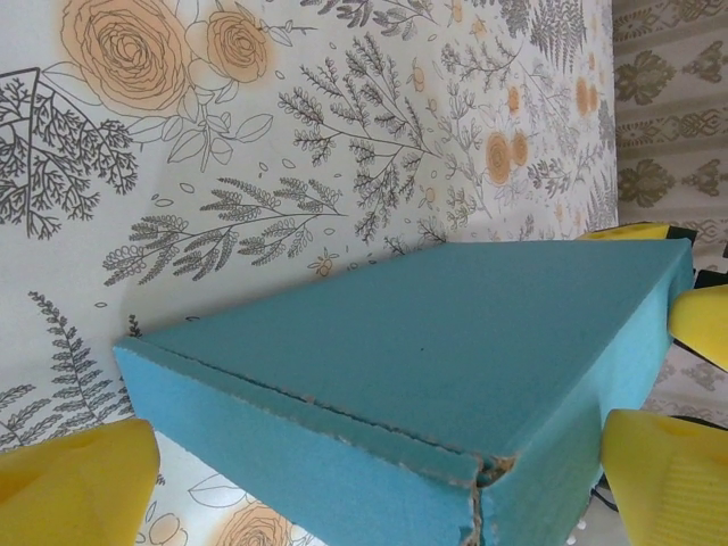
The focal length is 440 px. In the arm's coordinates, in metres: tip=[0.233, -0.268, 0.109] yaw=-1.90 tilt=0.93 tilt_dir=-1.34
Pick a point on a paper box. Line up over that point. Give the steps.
Paper box: at (421, 398)
Where the gripper would land: (376, 435)
Gap right in the image ≈ -0.004 m
Gap up in the image ≈ 0.012 m
Image right, in the arm's axes = (cos(yaw), sin(yaw)) = (cos(-1.90), sin(-1.90)) = (-0.323, -0.946)
Image up, in the arm's axes = (-sin(yaw), cos(yaw)) = (0.946, -0.323)
Move = gap right × image right + gap up × image up = -0.004 × (-0.323, -0.946) + 0.012 × (0.946, -0.323) = (0.013, 0.000) m
Target = tip + move = (0.233, -0.268) + (0.013, 0.000) = (0.246, -0.268) m
Length of the move = √(0.013² + 0.000²) = 0.013 m
Lined up to begin with (within 0.02 m)? 0.013 < 0.02, so yes
